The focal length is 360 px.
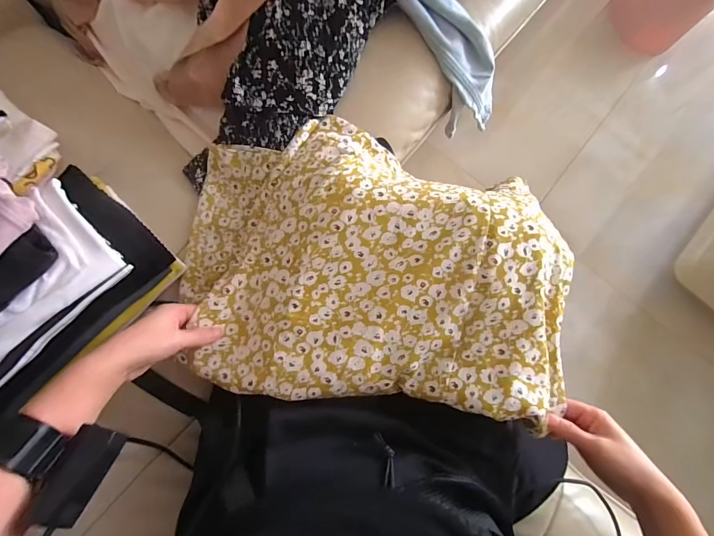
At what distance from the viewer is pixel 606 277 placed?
0.92 meters

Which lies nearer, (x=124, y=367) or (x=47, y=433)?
(x=47, y=433)

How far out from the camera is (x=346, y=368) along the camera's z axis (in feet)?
1.26

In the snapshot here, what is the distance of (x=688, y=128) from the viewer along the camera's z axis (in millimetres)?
1143

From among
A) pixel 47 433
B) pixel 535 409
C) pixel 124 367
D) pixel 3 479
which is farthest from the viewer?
pixel 535 409

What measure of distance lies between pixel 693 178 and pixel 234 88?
3.904ft

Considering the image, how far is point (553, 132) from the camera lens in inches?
39.10

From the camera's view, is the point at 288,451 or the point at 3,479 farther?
the point at 288,451

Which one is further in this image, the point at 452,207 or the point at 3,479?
the point at 452,207

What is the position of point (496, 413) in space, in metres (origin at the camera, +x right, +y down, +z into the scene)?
(0.147, 0.152, 0.377)

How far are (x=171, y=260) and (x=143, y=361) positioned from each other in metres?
0.13

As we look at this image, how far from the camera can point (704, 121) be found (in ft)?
3.64

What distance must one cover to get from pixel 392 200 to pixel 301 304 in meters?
0.16

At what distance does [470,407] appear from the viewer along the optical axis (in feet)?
1.25

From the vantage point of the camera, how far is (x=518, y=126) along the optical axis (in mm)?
1040

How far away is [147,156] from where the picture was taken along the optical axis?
531 mm

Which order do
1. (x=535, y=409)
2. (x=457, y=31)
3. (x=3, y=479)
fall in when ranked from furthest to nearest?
(x=457, y=31) → (x=535, y=409) → (x=3, y=479)

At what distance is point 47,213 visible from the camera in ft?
1.24

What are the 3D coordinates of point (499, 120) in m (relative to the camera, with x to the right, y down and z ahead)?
(0.420, -0.435, 1.057)

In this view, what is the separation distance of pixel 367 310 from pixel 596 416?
0.912 feet

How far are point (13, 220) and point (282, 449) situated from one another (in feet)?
1.02

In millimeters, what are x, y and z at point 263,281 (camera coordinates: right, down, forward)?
(-111, 16, 428)

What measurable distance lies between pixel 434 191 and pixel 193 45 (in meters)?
0.36
